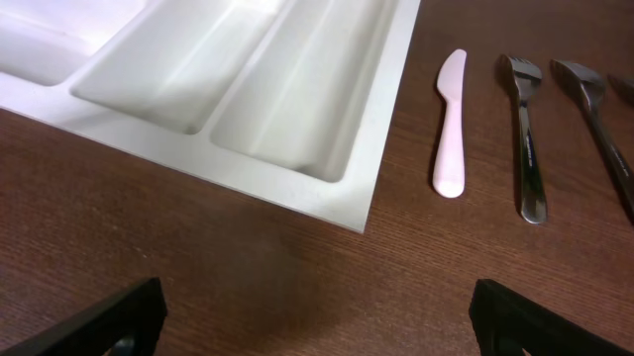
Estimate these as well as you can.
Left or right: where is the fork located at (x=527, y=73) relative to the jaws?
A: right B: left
A

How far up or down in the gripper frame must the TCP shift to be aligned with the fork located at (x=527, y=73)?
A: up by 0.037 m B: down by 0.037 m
A

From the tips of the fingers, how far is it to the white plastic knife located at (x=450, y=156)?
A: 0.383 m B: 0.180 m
B

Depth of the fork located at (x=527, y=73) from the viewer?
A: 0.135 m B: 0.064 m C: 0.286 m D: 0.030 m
C

